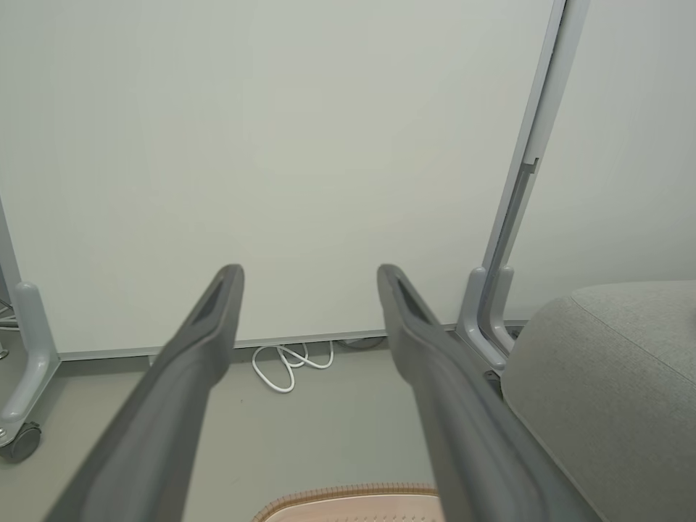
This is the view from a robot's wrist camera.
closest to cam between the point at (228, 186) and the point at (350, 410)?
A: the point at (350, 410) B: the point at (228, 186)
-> B
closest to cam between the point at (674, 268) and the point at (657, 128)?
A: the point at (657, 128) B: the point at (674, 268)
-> A
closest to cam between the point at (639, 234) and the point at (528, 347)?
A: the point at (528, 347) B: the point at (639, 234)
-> A
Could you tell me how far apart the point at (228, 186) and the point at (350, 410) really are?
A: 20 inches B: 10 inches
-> A
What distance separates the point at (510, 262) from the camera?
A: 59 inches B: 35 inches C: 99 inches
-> B
